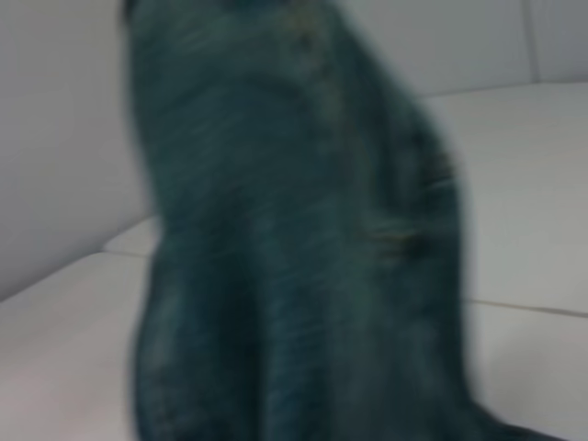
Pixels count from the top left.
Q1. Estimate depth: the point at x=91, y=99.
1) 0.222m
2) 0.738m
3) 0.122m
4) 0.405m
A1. 2

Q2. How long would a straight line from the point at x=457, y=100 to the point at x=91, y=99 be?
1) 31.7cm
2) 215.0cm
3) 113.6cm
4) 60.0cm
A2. 4

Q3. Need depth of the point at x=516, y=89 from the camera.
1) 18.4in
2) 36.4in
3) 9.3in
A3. 2

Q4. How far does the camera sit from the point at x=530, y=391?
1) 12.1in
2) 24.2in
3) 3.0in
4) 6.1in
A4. 1

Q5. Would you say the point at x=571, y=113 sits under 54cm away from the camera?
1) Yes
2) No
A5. 2

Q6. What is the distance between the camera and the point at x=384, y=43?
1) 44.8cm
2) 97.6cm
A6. 2

